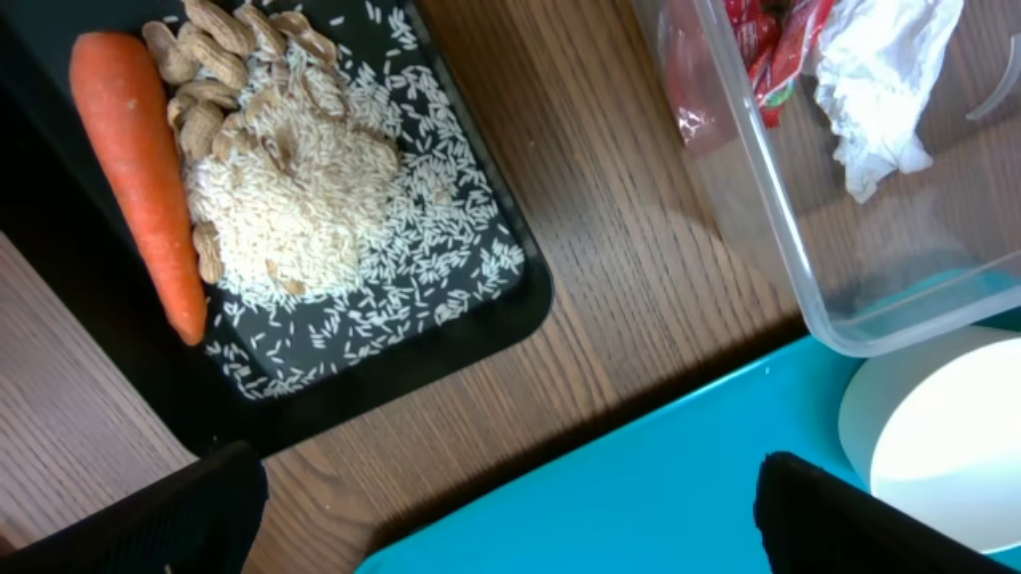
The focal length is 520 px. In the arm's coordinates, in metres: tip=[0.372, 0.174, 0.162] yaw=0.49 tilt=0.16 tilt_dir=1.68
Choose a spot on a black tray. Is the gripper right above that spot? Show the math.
Black tray: at (61, 222)
Going straight down, the gripper lands at: (491, 255)
Error right in the picture ≈ -0.187 m
Error up in the picture ≈ 0.018 m
Picture right, in the arm's axes = (cos(yaw), sin(yaw)) = (cos(0.49), sin(0.49)) = (0.882, 0.471)
Picture up, in the arm's axes = (-sin(yaw), cos(yaw)) = (-0.471, 0.882)
Move = error right × picture right + error up × picture up = -0.187 × (0.882, 0.471) + 0.018 × (-0.471, 0.882) = (-0.173, -0.072) m
Target = tip + move = (0.372, 0.174) + (-0.173, -0.072) = (0.199, 0.102) m
Length of the move = √((-0.173)² + (-0.072)²) = 0.187 m
Lined up (within 0.02 m)? 0.187 ≥ 0.02, so no
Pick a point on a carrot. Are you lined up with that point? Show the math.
Carrot: at (118, 94)
Going straight down, the gripper lands at: (491, 255)
Error right in the picture ≈ -0.144 m
Error up in the picture ≈ 0.070 m
Picture right, in the arm's axes = (cos(yaw), sin(yaw)) = (cos(0.49), sin(0.49)) = (0.882, 0.471)
Picture up, in the arm's axes = (-sin(yaw), cos(yaw)) = (-0.471, 0.882)
Move = error right × picture right + error up × picture up = -0.144 × (0.882, 0.471) + 0.070 × (-0.471, 0.882) = (-0.160, -0.006) m
Target = tip + move = (0.372, 0.174) + (-0.160, -0.006) = (0.212, 0.168) m
Length of the move = √((-0.160)² + (-0.006)²) = 0.160 m
Lined up (within 0.02 m)? 0.160 ≥ 0.02, so no
